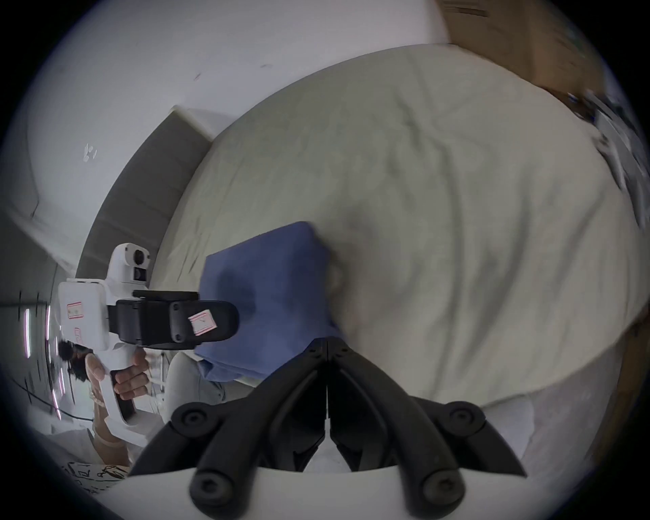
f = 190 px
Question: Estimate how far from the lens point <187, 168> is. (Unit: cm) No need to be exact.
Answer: 78cm

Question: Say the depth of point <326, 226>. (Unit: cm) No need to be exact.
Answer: 24cm

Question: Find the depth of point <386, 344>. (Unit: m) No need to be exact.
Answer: 0.16m

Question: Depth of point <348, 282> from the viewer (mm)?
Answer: 205mm

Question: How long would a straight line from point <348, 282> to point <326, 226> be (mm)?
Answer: 81mm

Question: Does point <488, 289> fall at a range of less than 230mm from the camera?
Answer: yes

